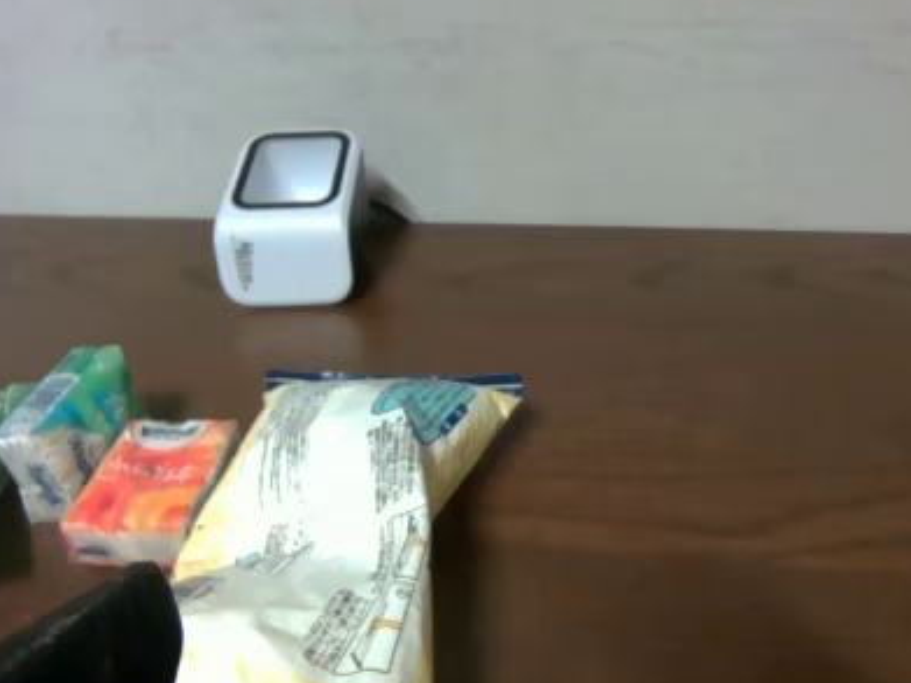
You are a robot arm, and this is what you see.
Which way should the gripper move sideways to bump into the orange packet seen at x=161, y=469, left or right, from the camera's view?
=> Left
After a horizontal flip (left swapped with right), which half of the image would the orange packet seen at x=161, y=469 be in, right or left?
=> Right
